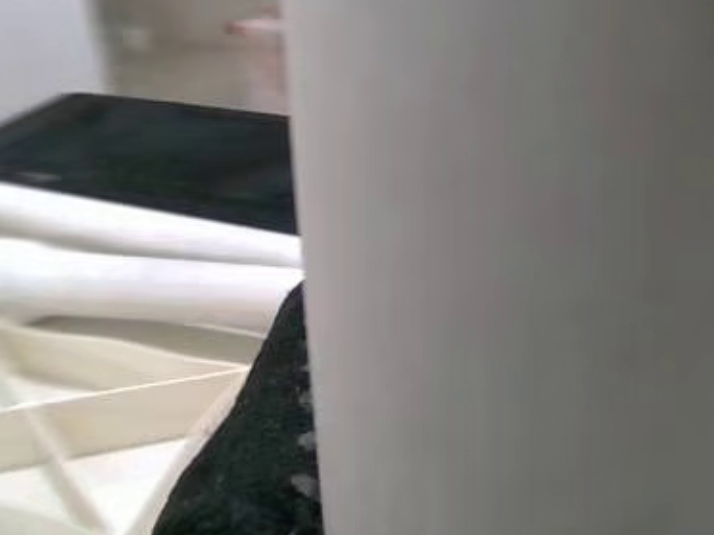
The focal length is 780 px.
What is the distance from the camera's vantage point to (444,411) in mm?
65

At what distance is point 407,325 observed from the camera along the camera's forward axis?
63mm

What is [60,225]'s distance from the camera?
0.496 m

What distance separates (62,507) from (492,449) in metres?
0.316

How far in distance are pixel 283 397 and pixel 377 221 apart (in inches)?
0.81

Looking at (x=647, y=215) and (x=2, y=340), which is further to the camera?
(x=2, y=340)

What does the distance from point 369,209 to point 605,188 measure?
0.73 inches

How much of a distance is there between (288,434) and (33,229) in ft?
1.557

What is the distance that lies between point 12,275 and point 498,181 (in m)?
0.449

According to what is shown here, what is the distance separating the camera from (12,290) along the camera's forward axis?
449 mm

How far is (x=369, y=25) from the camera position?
0.056 m

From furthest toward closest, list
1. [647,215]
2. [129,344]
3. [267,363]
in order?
1. [129,344]
2. [267,363]
3. [647,215]

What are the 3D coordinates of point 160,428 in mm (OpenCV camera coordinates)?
(-89, 74, 371)

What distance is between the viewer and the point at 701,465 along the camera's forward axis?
0.061m

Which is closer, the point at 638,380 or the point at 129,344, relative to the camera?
the point at 638,380

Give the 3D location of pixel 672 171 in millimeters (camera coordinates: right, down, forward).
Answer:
(22, -7, 52)

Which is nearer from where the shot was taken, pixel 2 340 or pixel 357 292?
pixel 357 292

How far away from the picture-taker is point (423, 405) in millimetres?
65

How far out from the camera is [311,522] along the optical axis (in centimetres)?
6.6

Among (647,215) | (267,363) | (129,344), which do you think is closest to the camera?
(647,215)

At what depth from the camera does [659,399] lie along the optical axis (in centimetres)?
5.9

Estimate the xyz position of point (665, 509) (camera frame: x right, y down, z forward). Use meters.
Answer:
(0.026, 0.020, 0.063)

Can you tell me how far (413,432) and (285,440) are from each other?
0.011m
